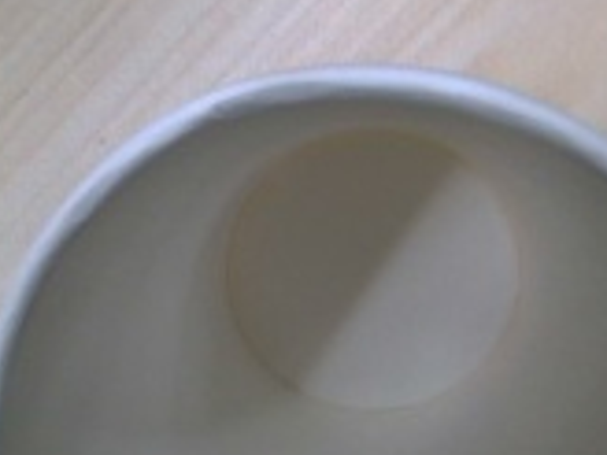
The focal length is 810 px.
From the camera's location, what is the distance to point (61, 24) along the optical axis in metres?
0.18

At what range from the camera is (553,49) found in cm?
17.4

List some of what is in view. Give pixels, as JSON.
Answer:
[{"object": "cup", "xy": [386, 419]}]

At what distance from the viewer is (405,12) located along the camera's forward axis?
176mm

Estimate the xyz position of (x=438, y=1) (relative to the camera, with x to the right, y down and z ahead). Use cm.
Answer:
(2.8, -4.7, 17.6)

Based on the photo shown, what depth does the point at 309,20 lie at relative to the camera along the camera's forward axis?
0.18 m

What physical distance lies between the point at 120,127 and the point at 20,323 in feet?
0.35

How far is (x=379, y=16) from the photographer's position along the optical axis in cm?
17.6

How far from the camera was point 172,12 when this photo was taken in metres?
0.18

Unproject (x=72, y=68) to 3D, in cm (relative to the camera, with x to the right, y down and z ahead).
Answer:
(-5.1, -3.5, 17.8)

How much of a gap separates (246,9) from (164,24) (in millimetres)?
18

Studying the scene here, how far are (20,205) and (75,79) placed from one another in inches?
1.19

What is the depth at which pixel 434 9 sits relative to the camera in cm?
17.6

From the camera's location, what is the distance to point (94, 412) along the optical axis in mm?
92
